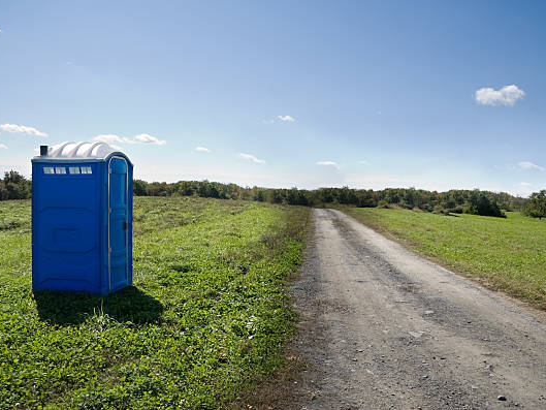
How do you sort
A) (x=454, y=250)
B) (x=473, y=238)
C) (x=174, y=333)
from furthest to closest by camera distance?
(x=473, y=238) > (x=454, y=250) > (x=174, y=333)

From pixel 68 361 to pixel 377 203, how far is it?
77.7 m

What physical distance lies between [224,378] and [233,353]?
0.73m

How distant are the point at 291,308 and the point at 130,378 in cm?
441

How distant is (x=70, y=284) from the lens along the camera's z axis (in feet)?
28.3

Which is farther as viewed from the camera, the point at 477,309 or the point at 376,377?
the point at 477,309

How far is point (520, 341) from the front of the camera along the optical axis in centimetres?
704

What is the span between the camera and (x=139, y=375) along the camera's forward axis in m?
5.11

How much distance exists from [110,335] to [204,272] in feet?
16.3

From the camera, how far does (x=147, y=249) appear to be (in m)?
14.9

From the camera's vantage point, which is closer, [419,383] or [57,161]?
[419,383]

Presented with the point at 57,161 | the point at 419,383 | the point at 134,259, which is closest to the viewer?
the point at 419,383

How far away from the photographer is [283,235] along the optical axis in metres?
21.1

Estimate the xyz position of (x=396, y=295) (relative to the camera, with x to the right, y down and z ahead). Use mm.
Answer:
(3545, 2604, 10034)

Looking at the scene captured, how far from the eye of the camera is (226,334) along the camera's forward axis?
6.70 m

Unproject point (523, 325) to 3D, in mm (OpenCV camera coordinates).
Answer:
(5672, 2735, 7909)

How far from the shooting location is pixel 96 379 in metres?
4.98

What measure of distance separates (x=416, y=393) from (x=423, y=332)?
261 cm

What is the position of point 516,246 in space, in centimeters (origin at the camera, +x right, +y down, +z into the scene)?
(1486, 253, 2134)

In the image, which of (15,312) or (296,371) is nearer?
(296,371)

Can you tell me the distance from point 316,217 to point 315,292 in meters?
29.9

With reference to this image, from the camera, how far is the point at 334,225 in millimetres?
30428

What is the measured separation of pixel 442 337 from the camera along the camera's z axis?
717 centimetres
